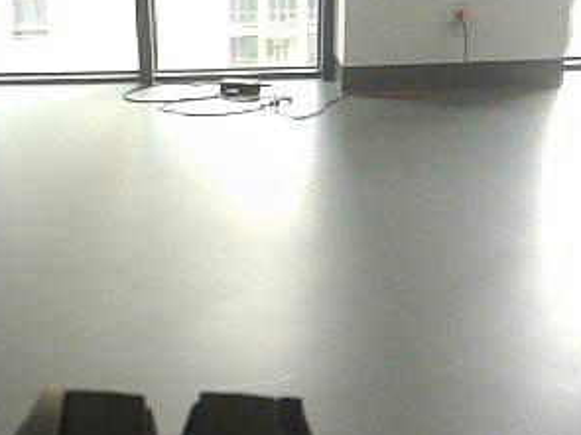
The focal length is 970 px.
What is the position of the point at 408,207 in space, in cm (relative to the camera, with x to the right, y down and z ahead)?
(33.2, -2.7, 285.1)

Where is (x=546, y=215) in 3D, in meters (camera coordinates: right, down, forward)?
(0.699, -0.004, 2.848)

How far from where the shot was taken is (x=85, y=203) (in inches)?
115.84

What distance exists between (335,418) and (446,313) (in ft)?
1.67

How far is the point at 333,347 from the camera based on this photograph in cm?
211.0

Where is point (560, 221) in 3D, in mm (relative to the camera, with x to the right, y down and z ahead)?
(718, 13, 2782)

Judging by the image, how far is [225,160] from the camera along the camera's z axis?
3.43 m

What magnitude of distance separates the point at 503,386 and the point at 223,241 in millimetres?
969

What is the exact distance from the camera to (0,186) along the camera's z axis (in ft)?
10.19

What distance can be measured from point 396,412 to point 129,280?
0.86 metres

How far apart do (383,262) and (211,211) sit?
1.981 ft

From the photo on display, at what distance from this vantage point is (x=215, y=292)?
237.0cm

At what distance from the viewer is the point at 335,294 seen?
7.762 ft

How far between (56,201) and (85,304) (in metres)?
0.75

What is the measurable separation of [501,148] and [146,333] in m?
1.75

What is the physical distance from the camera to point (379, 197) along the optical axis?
2942 millimetres

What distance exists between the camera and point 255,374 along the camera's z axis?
200.8 cm

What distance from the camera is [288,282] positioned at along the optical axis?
7.937 ft

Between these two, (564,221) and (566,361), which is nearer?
(566,361)
